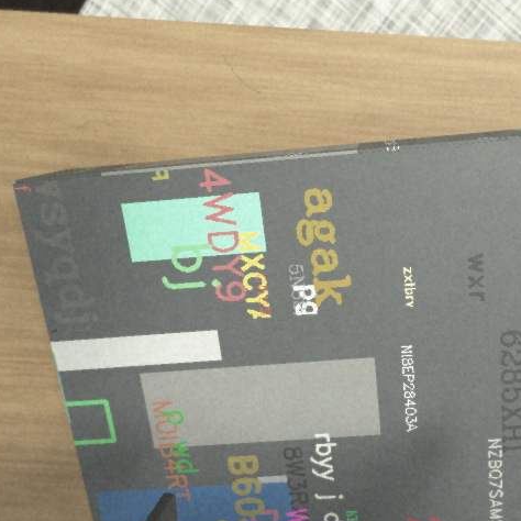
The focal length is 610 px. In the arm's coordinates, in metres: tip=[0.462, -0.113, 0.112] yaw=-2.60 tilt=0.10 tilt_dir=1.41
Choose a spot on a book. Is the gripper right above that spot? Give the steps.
Book: at (367, 333)
Going straight down, the gripper lands at: (376, 374)
Gap right in the picture ≈ -0.003 m
Gap up in the picture ≈ 0.015 m
Picture right, in the arm's axes = (cos(yaw), sin(yaw)) = (cos(-2.60), sin(-2.60)) = (-0.857, -0.516)
Picture up, in the arm's axes = (-sin(yaw), cos(yaw)) = (0.516, -0.857)
Move = gap right · picture right + gap up · picture up = -0.003 · (-0.857, -0.516) + 0.015 · (0.516, -0.857) = (0.010, -0.011) m
New position = tip + move = (0.462, -0.113) + (0.010, -0.011) = (0.472, -0.124) m
Distance to move = √(0.010² + (-0.011)²) = 0.015 m
Lined up (within 0.02 m)? 0.015 < 0.02, so yes
